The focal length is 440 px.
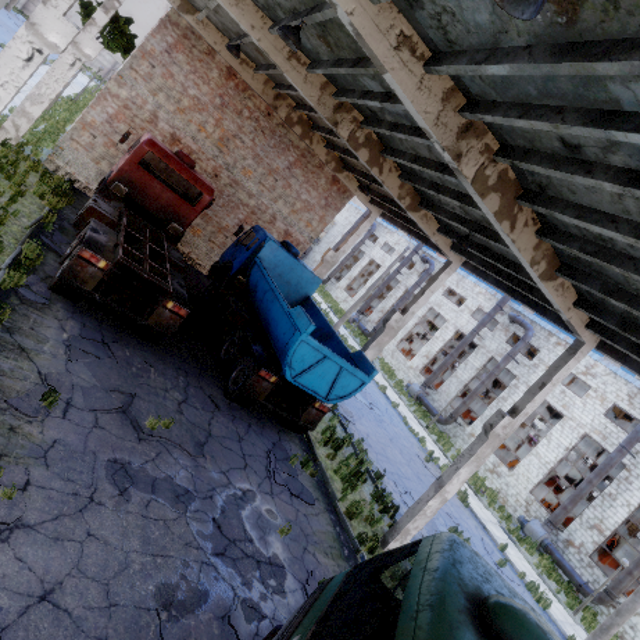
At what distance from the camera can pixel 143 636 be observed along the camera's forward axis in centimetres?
592

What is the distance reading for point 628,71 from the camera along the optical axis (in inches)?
144

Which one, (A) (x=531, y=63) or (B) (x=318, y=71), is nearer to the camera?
(A) (x=531, y=63)

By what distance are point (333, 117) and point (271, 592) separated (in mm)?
11291

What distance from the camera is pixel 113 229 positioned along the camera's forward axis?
13091mm

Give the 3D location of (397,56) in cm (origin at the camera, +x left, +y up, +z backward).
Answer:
(-117, 393, -630)

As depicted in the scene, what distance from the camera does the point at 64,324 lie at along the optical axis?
1002 centimetres

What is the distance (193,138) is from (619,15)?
17.5 metres

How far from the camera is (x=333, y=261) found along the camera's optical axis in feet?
73.4

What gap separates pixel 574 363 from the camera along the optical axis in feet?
36.9

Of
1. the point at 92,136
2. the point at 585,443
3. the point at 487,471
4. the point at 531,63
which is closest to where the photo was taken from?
the point at 531,63

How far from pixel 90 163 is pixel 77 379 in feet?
40.3

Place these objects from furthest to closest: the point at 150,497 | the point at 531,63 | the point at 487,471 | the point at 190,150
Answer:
the point at 487,471
the point at 190,150
the point at 150,497
the point at 531,63

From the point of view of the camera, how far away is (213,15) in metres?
15.0

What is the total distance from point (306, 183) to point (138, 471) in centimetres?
1583

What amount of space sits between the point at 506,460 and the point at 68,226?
1674 inches

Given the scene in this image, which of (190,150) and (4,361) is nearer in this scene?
(4,361)

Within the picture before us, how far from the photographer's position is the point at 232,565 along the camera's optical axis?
7.89 meters

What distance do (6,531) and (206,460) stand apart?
165 inches

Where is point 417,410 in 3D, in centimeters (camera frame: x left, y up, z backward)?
(-687, -618, -3089)

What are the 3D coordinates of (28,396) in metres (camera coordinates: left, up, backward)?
(4.64, -1.19, -7.60)

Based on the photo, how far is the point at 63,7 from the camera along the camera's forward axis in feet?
31.1

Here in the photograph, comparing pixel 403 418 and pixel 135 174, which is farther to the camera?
pixel 403 418
